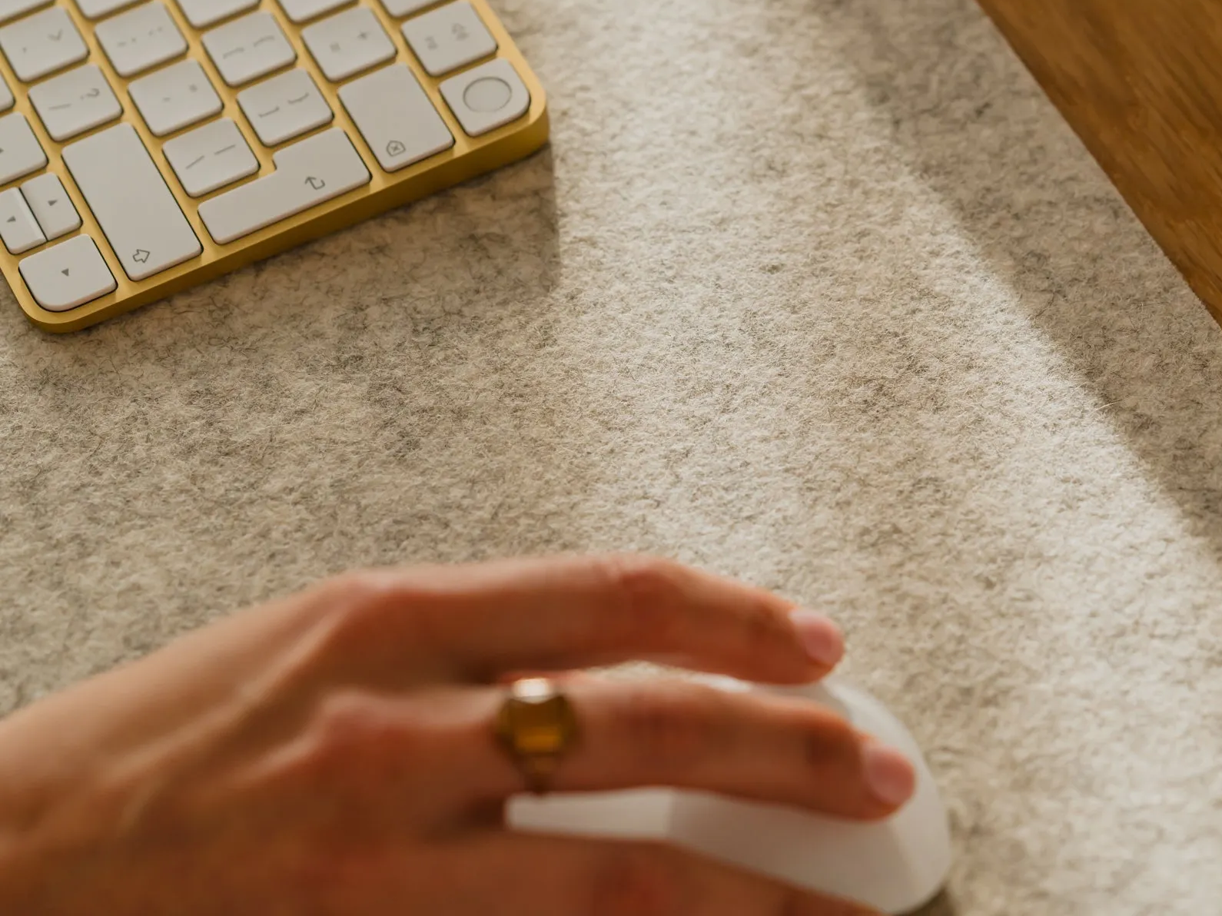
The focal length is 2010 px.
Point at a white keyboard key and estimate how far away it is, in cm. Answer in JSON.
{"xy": [288, 187], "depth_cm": 42.0}
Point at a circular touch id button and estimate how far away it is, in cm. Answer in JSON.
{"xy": [486, 96], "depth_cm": 42.9}
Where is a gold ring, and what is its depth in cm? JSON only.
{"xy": [536, 729], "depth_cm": 34.8}
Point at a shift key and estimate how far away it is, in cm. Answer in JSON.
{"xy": [131, 201], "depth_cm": 42.0}
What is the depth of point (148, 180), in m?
0.421
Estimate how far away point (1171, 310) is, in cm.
40.4
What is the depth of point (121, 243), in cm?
41.6
